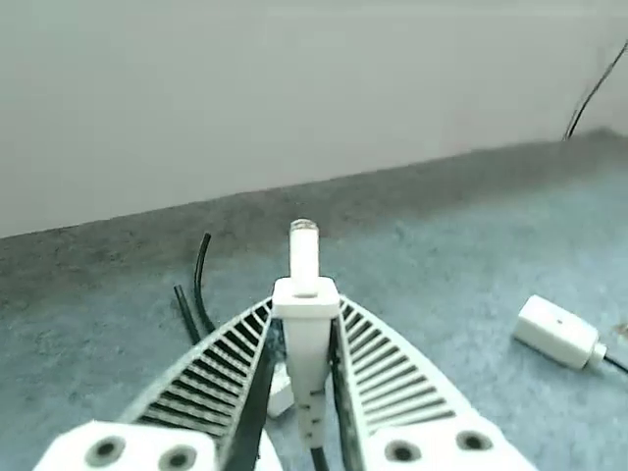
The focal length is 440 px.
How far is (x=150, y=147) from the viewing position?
409 millimetres

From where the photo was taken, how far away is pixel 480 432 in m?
0.075

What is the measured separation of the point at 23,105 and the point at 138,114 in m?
0.085

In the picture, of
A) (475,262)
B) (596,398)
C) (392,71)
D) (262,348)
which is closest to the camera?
(262,348)

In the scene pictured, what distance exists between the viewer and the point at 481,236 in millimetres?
429

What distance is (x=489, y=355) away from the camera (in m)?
0.311

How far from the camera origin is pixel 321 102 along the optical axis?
46.0cm

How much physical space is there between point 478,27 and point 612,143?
0.980 ft

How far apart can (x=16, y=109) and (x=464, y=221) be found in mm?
407

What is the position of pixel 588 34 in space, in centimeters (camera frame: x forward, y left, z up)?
(56.3, -34.9, 25.7)

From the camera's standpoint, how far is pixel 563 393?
28.8cm

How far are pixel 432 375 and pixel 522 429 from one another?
22.0cm

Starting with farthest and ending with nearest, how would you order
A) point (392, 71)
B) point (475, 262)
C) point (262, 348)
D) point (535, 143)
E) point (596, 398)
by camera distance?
point (535, 143) > point (392, 71) > point (475, 262) > point (596, 398) > point (262, 348)

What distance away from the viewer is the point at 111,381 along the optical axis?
28.1 centimetres

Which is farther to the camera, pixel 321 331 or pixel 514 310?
pixel 514 310

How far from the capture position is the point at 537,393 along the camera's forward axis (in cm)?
28.7

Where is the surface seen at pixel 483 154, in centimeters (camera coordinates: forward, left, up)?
(58.9, -22.4, 10.9)

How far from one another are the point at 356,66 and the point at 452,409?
0.427m

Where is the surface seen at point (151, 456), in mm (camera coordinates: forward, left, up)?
(69, 25, -34)

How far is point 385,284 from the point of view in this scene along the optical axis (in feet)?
1.201

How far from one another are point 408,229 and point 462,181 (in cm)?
13.3

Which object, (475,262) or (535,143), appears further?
(535,143)
